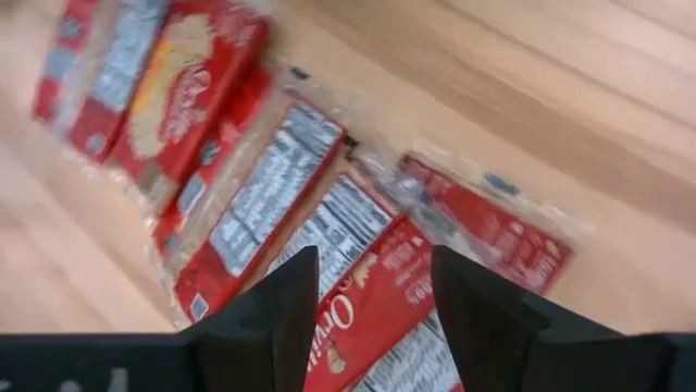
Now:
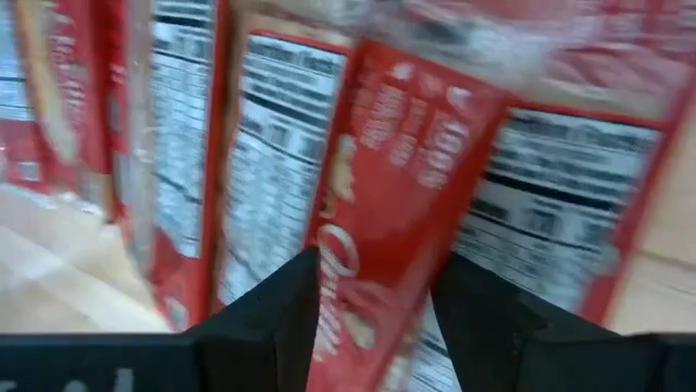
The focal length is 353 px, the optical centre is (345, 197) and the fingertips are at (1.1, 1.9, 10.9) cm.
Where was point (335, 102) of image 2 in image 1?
[377, 237]
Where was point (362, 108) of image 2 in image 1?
[389, 246]
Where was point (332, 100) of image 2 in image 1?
[375, 235]
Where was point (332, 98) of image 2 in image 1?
[376, 234]
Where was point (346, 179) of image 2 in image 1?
[363, 275]
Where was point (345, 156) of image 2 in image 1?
[368, 264]
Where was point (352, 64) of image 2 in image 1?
[393, 223]
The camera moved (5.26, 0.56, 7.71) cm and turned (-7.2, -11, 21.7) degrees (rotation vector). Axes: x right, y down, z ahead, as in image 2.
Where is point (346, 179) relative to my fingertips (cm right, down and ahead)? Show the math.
Same point in image 1: (363, 275)
Lens distortion: small
Corrected for the turn = (363, 275) rotated by (7.2, 11, -21.7) degrees = (450, 207)
Disparity in x = 450 − 346 = 104 px
Pixels from centre = 450 − 345 = 105 px
Depth = (focal length × move right − pixels from centre × move ahead) / disparity = (353 × 5.26 − 105 × 7.71) / 104 = (1856.78 − 809.55) / 104 = 1047.23 / 104 = 10.1 cm
Right of the camera = (x − centre x) × depth / focal length = (346 − 345) × 10.1 / 353 = 0.0 cm
Down from the camera = (y − centre y) × depth / focal length = (179 − 197) × 10.1 / 353 = -0.5 cm
From the fingertips = (right, down, depth) − fingertips = (0.0, -0.5, 10.1) − (1.1, 1.9, 10.9) = (-1.1, -2.4, -0.8) cm
Between the fingers? no
